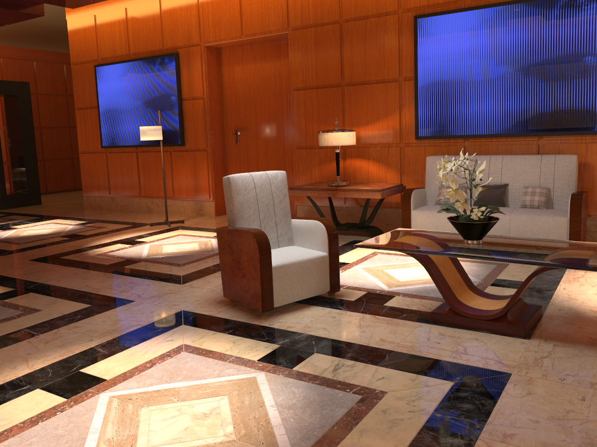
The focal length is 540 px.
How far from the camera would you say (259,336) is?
3.41 m

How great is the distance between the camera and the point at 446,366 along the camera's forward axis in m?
2.87

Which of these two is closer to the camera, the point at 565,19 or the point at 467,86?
the point at 565,19

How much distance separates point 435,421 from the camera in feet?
7.69

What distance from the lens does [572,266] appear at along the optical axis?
2.88 metres

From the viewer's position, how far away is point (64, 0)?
25.3 ft

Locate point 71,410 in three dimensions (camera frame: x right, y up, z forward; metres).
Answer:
(-1.07, -0.88, 2.58)

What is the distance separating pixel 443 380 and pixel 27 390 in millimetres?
2112

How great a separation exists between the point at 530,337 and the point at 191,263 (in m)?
3.31

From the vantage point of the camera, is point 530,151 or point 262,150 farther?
point 262,150

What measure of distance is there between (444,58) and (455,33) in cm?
29

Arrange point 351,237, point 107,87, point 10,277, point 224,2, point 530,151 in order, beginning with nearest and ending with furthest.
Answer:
point 10,277
point 530,151
point 351,237
point 224,2
point 107,87

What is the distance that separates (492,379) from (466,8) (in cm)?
463

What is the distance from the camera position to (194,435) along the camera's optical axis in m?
2.32

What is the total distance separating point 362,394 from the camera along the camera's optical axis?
2605 mm

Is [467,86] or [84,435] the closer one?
[84,435]

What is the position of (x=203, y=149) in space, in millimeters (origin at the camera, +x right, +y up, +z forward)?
(-1483, 1163, 8457)

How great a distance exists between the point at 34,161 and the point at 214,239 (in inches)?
249

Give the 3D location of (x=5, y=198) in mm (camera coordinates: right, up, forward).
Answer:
(-5725, 485, 10615)

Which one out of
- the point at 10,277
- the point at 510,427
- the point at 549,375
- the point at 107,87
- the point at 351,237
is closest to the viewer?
the point at 510,427

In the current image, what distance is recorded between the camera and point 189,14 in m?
8.15

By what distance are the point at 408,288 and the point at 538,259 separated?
136 cm

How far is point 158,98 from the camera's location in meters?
8.71
